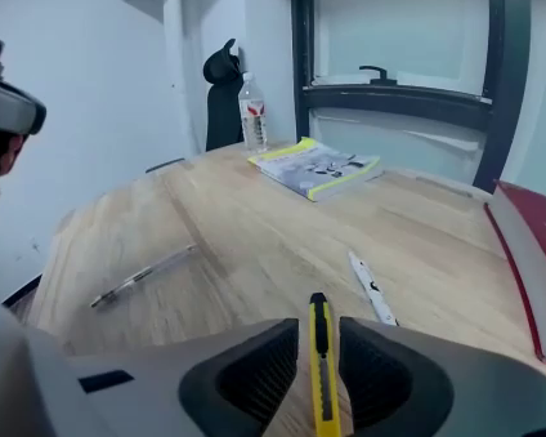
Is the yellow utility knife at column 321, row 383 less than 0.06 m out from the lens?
No
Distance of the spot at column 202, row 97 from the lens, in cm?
132.1 cm
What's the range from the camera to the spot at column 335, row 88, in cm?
77.0 cm
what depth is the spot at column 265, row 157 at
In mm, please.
473 mm
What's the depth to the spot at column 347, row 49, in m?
0.686 m
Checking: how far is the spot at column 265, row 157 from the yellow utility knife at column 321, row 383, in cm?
45.5 cm
